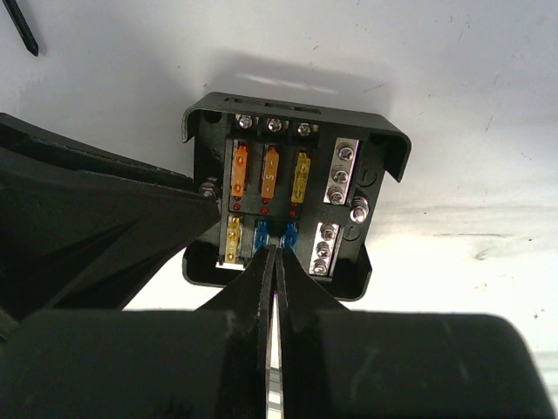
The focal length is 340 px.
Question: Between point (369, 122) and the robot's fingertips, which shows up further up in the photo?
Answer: point (369, 122)

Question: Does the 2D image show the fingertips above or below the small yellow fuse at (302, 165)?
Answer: below

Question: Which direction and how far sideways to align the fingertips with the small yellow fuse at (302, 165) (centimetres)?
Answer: 1.4 centimetres to the right

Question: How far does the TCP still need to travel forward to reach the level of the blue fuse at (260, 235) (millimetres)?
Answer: 9 millimetres

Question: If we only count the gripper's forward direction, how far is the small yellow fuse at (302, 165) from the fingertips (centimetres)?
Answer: 2.2 centimetres

